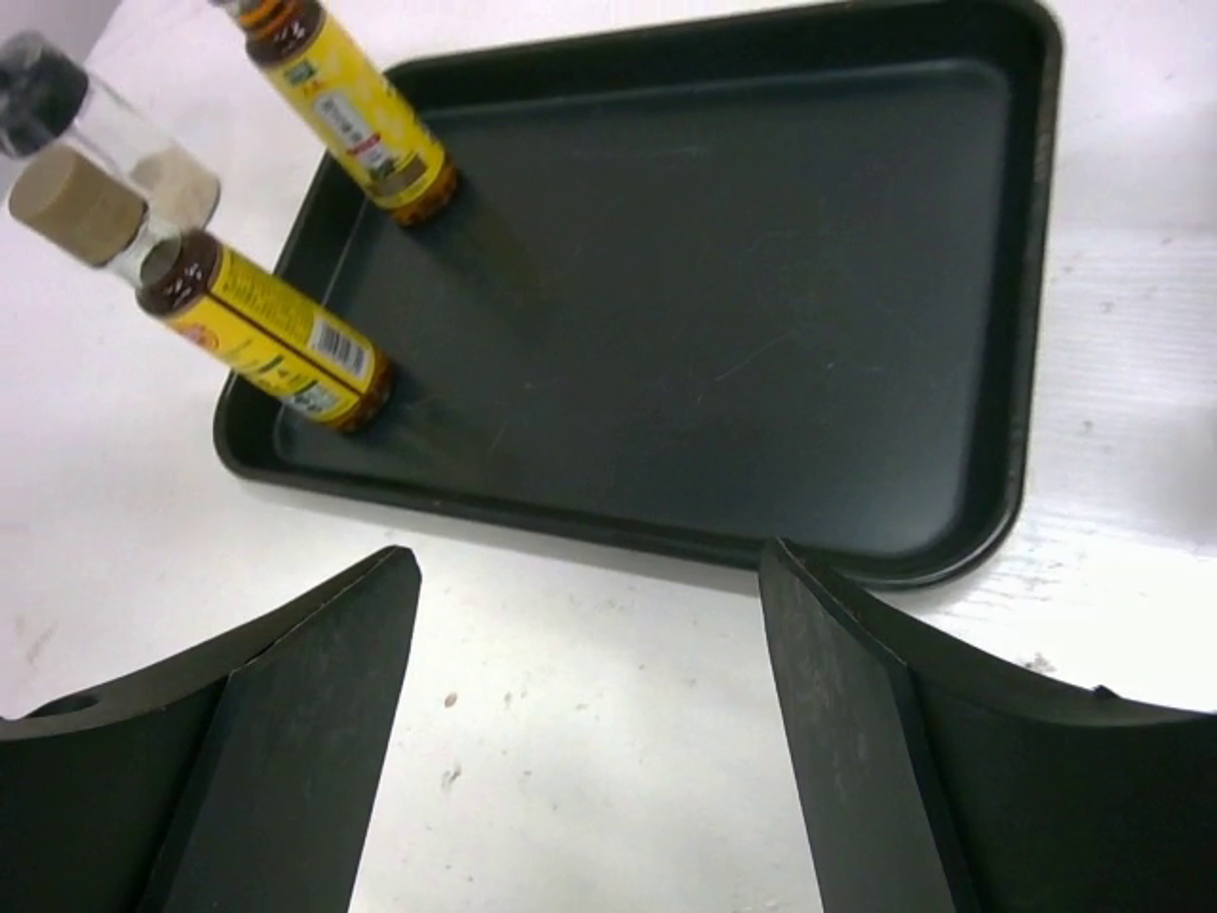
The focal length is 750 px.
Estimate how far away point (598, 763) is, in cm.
25.7
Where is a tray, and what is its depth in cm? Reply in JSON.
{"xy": [715, 309], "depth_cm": 30.3}
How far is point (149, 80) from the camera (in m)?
0.554
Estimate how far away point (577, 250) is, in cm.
34.1
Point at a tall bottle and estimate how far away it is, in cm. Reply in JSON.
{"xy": [297, 42], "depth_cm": 29.5}
